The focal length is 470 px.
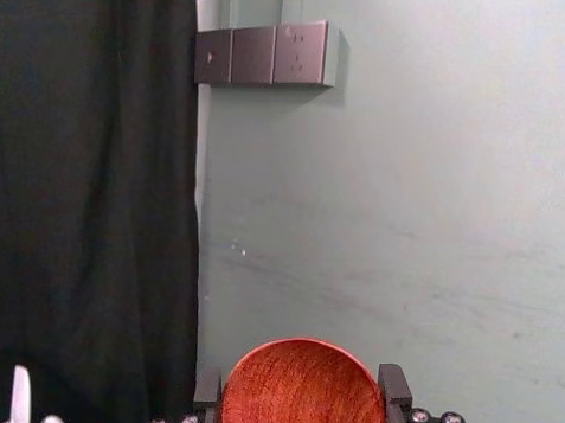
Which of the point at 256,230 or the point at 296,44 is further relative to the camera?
the point at 256,230

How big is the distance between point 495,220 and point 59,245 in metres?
0.675

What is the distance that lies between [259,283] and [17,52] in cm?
53.0

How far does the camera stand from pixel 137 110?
805mm

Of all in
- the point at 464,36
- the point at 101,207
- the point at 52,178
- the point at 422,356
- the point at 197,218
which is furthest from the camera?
the point at 197,218

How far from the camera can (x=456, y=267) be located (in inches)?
24.78

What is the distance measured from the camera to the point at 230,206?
856mm

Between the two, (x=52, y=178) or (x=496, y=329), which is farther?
(x=52, y=178)

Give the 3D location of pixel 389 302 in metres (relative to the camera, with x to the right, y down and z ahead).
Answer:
(0.157, 0.134, 0.691)

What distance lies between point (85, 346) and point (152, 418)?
0.217 metres

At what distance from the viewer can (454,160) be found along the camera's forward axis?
2.024ft

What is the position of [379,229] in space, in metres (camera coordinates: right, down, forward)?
(0.142, 0.026, 0.688)

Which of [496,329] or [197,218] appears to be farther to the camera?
[197,218]

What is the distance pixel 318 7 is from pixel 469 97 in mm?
268

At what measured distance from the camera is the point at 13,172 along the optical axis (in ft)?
2.314

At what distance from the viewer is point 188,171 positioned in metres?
0.859

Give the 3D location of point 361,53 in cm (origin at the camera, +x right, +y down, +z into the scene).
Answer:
(11.4, -22.7, 67.3)

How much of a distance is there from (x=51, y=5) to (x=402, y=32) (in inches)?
20.25

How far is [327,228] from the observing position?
739mm

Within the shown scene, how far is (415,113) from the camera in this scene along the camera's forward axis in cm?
63.9

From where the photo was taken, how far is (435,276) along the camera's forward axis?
2.122ft

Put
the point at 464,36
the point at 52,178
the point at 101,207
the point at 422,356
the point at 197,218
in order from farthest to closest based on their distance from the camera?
1. the point at 197,218
2. the point at 101,207
3. the point at 52,178
4. the point at 422,356
5. the point at 464,36

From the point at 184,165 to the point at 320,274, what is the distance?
320 mm
